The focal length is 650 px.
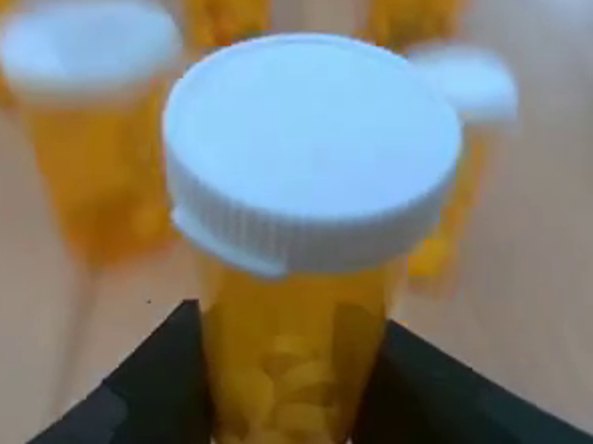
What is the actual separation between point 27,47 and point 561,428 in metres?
0.139

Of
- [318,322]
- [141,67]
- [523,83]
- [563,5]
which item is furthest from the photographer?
[563,5]

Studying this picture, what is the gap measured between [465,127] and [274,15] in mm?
187

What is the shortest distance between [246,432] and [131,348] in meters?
0.092

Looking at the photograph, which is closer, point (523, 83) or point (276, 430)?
point (276, 430)

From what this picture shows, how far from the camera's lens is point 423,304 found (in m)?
0.185

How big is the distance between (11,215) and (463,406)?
171mm

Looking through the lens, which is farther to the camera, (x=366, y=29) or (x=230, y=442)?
(x=366, y=29)

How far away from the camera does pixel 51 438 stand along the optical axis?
0.061 metres

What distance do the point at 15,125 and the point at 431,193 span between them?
22.1 cm

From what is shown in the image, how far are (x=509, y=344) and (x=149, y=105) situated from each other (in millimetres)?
111

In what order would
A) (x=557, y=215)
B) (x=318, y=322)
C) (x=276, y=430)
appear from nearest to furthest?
(x=318, y=322)
(x=276, y=430)
(x=557, y=215)

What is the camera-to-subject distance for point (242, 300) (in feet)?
0.199

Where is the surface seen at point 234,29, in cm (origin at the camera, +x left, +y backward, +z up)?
(2.8, -28.0, 8.3)

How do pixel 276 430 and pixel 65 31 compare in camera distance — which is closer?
pixel 276 430

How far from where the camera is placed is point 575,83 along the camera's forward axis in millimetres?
277

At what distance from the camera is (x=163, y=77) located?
0.158m

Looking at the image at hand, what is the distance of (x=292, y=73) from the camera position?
61 mm

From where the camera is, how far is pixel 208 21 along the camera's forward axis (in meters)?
0.278

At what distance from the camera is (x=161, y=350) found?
8.4cm

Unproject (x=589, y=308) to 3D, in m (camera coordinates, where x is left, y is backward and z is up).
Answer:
(-0.079, -0.188, -0.024)

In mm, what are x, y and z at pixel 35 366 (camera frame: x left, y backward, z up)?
(67, -161, -37)

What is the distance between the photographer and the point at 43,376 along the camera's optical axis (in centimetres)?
15.9
